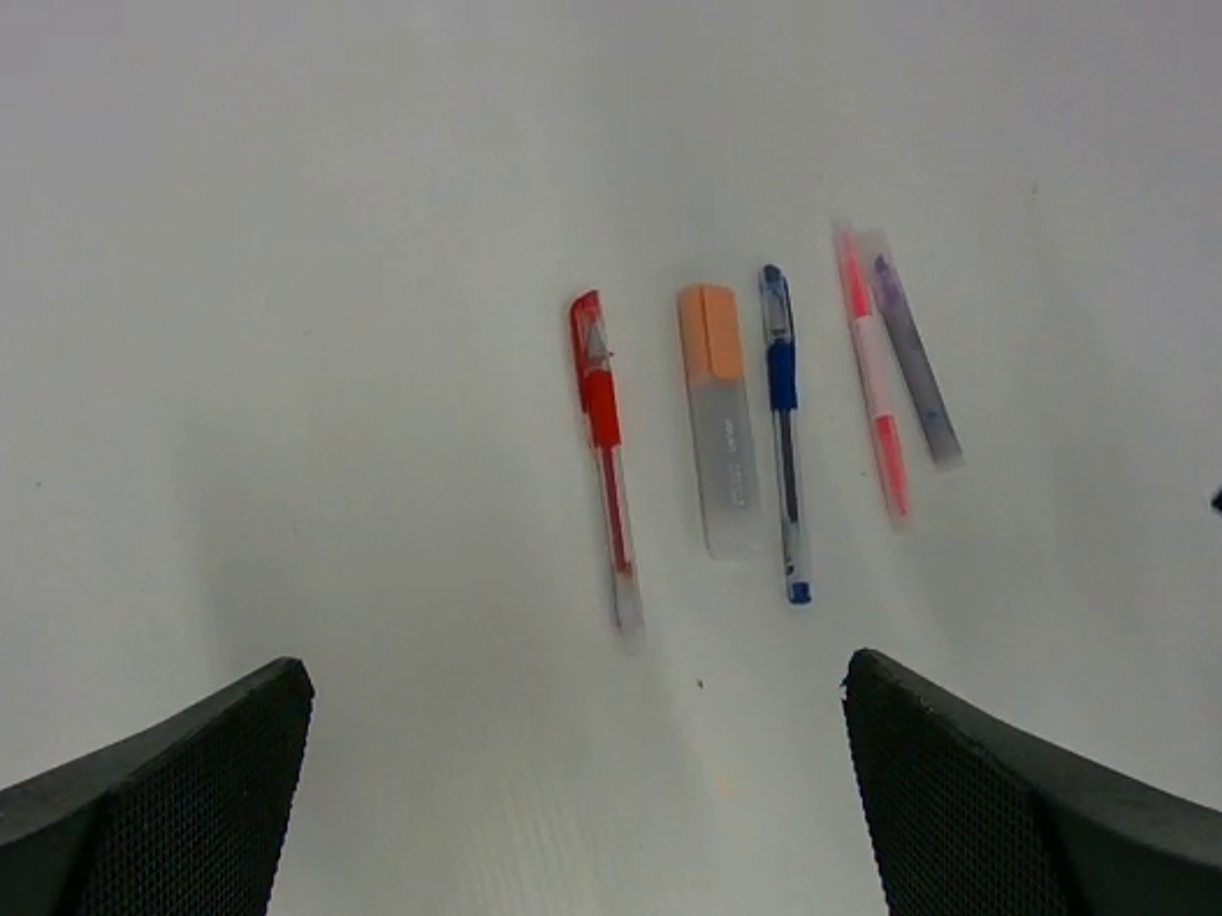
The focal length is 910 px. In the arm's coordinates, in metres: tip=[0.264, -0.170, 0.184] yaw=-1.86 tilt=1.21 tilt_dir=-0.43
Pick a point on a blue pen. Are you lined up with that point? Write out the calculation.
Blue pen: pixel (770, 284)
Spot straight below the gripper: (402, 761)
Gap right in the picture: about 0.148 m
Gap up in the picture: about 0.210 m
Picture right, in the arm's axes = (cos(yaw), sin(yaw)) = (cos(-1.86), sin(-1.86)) = (-0.285, -0.958)
Picture up, in the arm's axes = (-sin(yaw), cos(yaw)) = (0.958, -0.285)
Move = gap right * picture right + gap up * picture up = 0.148 * (-0.285, -0.958) + 0.210 * (0.958, -0.285) = (0.159, -0.202) m
Target = tip + move = (0.264, -0.170) + (0.159, -0.202) = (0.423, -0.372) m
Length of the move = sqrt(0.159^2 + (-0.202)^2) = 0.257 m
Lined up (within 0.02 m)? 0.257 >= 0.02, so no
